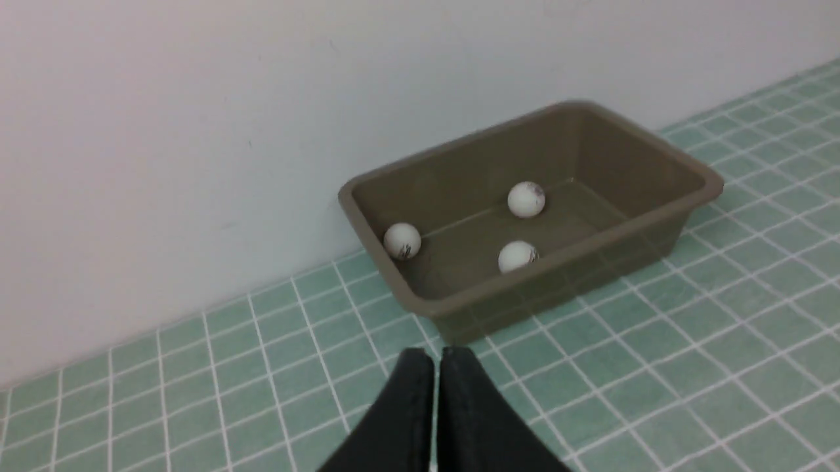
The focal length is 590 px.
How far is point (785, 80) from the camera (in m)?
0.824
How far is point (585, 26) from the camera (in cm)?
63.1
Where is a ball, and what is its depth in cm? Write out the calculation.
Pixel: (526, 195)
Endpoints: (507, 199), (545, 199)
Apparent size = 545 - 507 = 38 px
Actual size ≈ 4.0 cm
Distance = focal length * actual size / apparent size = 590 * 4.0 / 38 = 62.1 cm
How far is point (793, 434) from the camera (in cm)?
42.2
